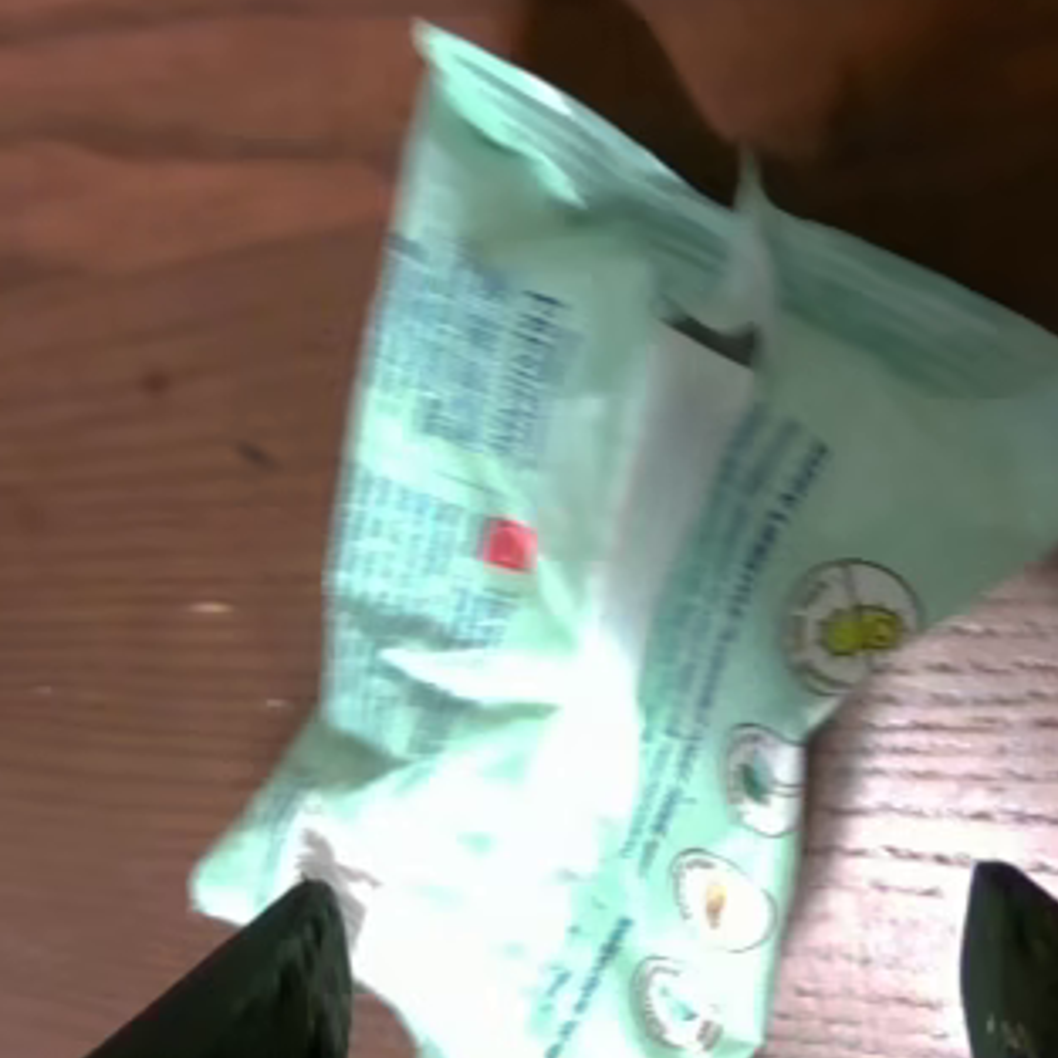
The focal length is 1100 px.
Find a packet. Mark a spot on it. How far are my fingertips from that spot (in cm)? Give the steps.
Where the fingertips would meet: at (633, 972), depth ≈ 9.5 cm
Packet: at (725, 441), depth ≈ 10.4 cm
Ahead = object depth - fingertip depth = 10.4 - 9.5 = 0.9 cm
Right of the fingertips ≈ 0.9 cm
Down from the fingertips ≈ -4.7 cm
Distance = √(ahead² + right² + down²) = √(0.9² + 0.9² + (-4.7)²) = 4.9 cm
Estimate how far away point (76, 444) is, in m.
0.169
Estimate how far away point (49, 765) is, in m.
0.191
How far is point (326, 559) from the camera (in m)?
0.157
